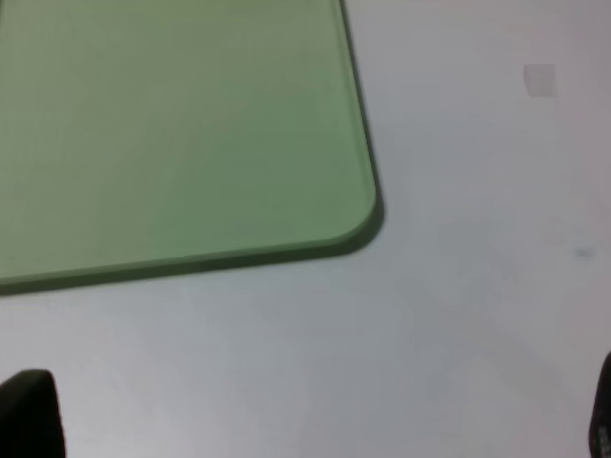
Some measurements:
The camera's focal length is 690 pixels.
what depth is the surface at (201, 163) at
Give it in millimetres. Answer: 424 mm
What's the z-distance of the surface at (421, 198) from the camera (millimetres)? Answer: 409 mm
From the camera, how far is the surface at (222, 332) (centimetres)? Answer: 36.8 cm
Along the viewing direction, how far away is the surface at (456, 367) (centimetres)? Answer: 35.3 cm
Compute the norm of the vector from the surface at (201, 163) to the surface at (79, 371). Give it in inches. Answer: 5.6 in
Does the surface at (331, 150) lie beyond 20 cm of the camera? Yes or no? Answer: Yes
